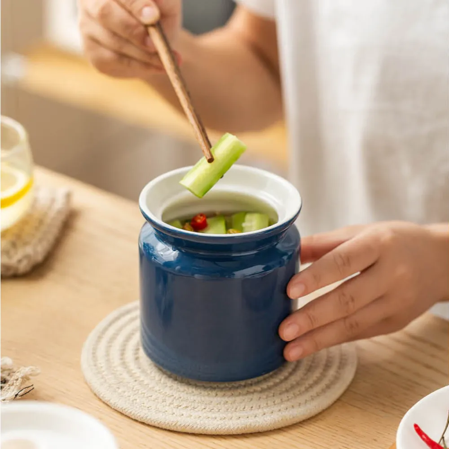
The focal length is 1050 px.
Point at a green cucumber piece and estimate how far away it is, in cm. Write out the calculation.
Location: (214, 168)
Endpoints: (189, 190), (238, 139)
Size in pixels = √((238 − 189)² + (190 − 139)²) = 71 px
Physical size ≈ 4.5 cm
Depth = focal length × physical size / size in pixels = 1050 × 4.5 / 71 = 66.5 cm
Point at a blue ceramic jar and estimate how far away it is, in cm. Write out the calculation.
Location: (216, 278)
Endpoints: (203, 379), (234, 167)
Size in pixels = √((234 − 203)² + (379 − 167)²) = 214 px
Physical size ≈ 13.4 cm
Depth = focal length × physical size / size in pixels = 1050 × 13.4 / 214 = 65.7 cm
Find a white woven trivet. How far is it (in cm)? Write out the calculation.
Location: (207, 399)
Endpoints: (83, 372), (335, 399)
Size in pixels = √((335 − 83)² + (399 − 372)²) = 253 px
Physical size ≈ 16.1 cm
Depth = focal length × physical size / size in pixels = 1050 × 16.1 / 253 = 66.8 cm
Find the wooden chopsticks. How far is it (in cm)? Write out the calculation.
Location: (180, 86)
Endpoints: (153, 26), (211, 160)
Size in pixels = √((211 − 153)² + (160 − 26)²) = 146 px
Physical size ≈ 9.8 cm
Depth = focal length × physical size / size in pixels = 1050 × 9.8 / 146 = 70.5 cm
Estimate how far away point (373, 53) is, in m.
0.94
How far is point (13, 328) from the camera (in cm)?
72.8
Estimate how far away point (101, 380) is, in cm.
67.2
